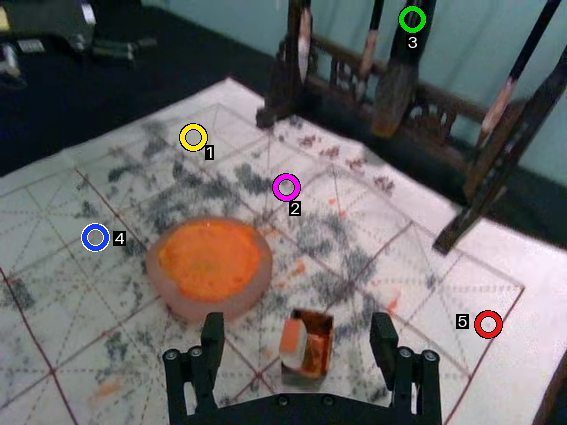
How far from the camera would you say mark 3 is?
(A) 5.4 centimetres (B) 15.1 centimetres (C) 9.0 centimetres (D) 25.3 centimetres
(D) 25.3 centimetres
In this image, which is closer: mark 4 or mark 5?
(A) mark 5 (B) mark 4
(A) mark 5
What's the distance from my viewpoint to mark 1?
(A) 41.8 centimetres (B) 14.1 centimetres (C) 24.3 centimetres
(A) 41.8 centimetres
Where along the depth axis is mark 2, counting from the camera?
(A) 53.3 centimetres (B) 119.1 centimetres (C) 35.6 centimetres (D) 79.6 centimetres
(C) 35.6 centimetres
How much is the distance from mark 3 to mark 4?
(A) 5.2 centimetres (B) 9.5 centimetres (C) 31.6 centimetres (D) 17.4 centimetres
(C) 31.6 centimetres
